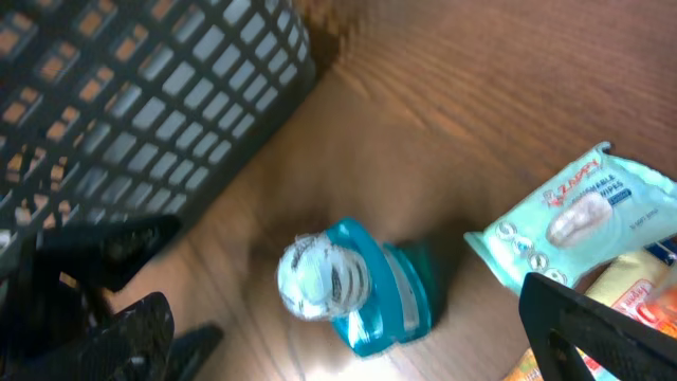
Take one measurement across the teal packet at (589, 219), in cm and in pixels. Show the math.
True span ≈ 13.5 cm
Opposite edges: (500, 280), (659, 173)
Span in pixels = √((659 - 500)² + (280 - 173)²) = 192 px
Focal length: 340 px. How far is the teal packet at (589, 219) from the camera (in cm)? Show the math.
Depth = focal length × true span / span in pixels = 340 × 13.5 / 192 = 23.9 cm
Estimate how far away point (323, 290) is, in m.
0.132
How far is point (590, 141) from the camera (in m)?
0.270
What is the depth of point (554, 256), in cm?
22.5
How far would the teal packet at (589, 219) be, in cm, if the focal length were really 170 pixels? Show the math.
Depth = focal length × true span / span in pixels = 170 × 13.5 / 192 = 12.0 cm
